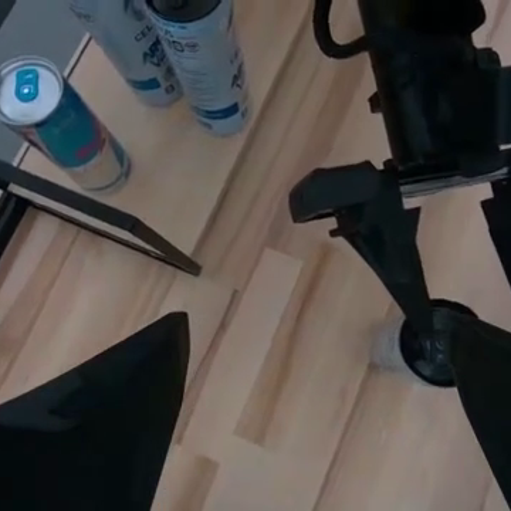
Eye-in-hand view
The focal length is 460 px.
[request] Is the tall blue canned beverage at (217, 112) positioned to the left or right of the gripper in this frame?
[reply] left
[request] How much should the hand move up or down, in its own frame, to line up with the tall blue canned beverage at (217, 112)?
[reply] up: 1.6 inches
